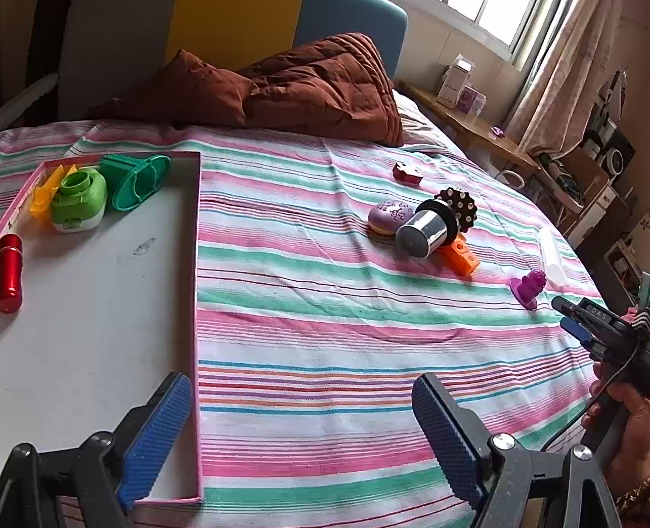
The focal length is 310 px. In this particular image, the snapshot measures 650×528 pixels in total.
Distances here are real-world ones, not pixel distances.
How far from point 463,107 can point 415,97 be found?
0.893ft

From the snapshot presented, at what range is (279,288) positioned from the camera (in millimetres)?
239

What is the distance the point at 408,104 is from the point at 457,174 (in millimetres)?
282

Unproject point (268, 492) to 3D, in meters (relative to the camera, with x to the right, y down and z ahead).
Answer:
(-0.028, 0.123, 0.132)

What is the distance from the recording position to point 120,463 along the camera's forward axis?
0.053 metres

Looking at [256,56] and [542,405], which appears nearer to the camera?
[542,405]

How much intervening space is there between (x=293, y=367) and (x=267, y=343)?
24mm

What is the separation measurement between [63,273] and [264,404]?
0.184 metres

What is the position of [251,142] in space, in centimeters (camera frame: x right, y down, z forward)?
(-9.8, -16.9, 39.6)

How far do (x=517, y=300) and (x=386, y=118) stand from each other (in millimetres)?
382

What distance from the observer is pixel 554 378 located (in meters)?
0.273

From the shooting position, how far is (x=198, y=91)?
0.349 metres

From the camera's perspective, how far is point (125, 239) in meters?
0.218

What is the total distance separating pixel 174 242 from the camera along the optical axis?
0.232 m

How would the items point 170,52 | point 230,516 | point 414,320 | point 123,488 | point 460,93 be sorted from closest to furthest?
point 123,488 < point 230,516 < point 414,320 < point 170,52 < point 460,93

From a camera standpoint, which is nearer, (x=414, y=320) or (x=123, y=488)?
(x=123, y=488)

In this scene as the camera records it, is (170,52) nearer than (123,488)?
No

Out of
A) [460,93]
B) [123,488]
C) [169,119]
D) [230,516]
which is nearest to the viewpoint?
[123,488]

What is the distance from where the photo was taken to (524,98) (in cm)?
125.6

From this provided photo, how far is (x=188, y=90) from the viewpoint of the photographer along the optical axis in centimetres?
34.4

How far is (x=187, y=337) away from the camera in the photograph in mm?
181

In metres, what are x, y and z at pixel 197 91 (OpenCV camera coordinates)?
(-0.167, -0.239, 0.349)

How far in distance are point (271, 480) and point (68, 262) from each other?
8.64 inches
